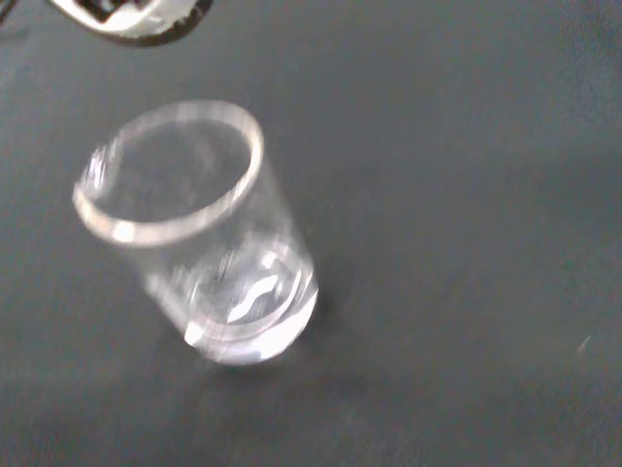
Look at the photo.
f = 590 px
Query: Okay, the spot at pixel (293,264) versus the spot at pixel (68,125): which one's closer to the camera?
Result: the spot at pixel (293,264)
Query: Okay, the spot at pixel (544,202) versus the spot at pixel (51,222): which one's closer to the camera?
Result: the spot at pixel (544,202)
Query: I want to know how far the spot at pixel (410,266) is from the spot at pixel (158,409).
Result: approx. 13.2 cm
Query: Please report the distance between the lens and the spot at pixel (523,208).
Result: approx. 29.2 cm
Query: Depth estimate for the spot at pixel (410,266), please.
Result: approx. 28.4 cm
